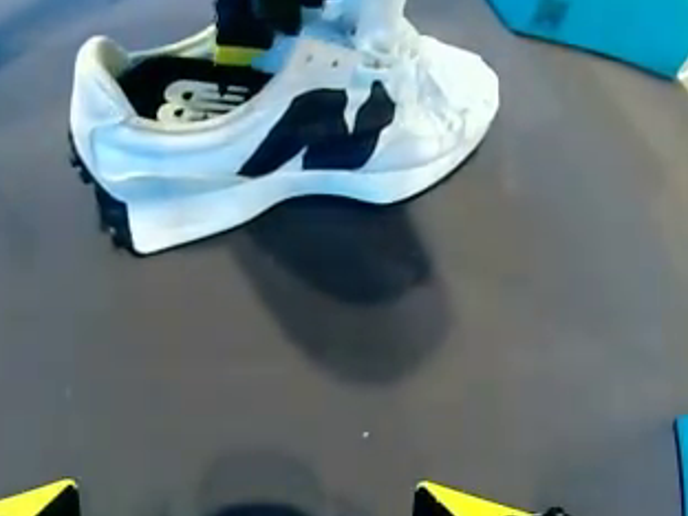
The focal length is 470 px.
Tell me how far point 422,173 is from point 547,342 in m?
0.136

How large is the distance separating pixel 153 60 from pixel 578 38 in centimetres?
47.8

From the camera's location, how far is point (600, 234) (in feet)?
1.094

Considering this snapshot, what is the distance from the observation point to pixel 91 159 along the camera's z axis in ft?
0.683

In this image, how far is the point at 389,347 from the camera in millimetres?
261

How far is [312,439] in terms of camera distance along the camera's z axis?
0.229 metres

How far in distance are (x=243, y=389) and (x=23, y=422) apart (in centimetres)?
13.1

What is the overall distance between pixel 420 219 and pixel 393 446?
0.146 metres

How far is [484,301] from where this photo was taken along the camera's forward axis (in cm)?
28.6

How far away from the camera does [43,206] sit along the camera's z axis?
0.890 feet

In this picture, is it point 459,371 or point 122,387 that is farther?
point 459,371

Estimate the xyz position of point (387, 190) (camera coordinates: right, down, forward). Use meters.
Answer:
(0.028, -0.043, 0.296)

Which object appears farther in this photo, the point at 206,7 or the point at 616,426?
the point at 206,7

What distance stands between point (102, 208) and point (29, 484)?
17.6 centimetres

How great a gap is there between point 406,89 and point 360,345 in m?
0.152

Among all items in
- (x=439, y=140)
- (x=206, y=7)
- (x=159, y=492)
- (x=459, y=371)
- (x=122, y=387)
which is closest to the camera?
(x=159, y=492)

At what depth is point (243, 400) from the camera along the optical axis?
0.767 feet

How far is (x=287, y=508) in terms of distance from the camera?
0.691 feet

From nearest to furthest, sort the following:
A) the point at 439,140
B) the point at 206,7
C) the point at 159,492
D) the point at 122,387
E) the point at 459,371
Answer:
the point at 159,492 < the point at 122,387 < the point at 459,371 < the point at 439,140 < the point at 206,7

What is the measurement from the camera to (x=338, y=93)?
23.8 centimetres

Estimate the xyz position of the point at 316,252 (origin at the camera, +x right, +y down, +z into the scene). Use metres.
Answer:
(-0.017, -0.003, 0.283)

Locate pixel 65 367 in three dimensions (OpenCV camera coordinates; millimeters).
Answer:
(-157, 60, 223)

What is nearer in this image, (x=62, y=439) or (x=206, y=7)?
(x=62, y=439)
